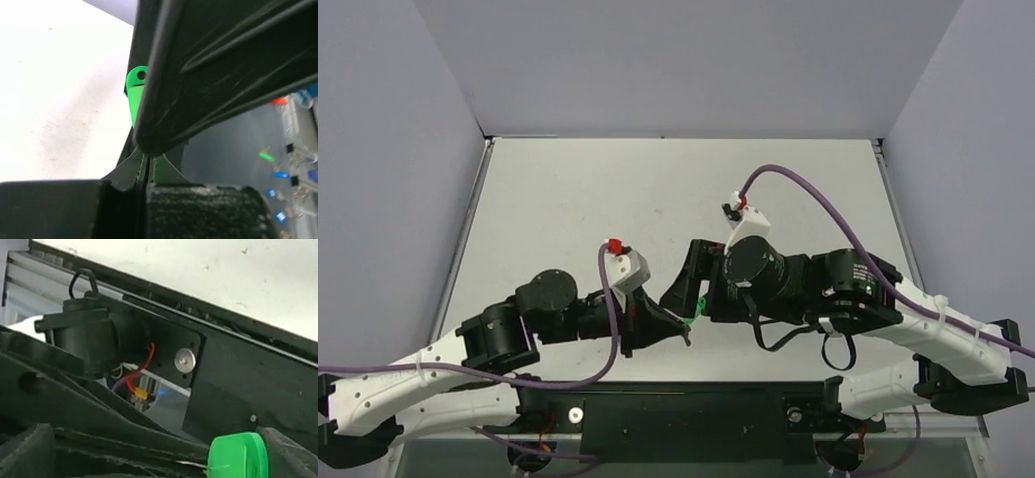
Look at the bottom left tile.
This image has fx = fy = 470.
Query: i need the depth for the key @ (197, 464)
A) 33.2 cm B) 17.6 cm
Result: B
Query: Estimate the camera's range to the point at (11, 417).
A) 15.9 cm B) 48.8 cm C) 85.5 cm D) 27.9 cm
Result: A
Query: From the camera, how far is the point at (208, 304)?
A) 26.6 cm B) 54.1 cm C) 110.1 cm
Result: B
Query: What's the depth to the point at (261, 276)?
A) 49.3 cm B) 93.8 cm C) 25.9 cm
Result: A
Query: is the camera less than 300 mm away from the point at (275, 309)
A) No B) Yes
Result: A
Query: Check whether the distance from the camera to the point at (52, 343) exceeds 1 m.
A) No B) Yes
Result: A
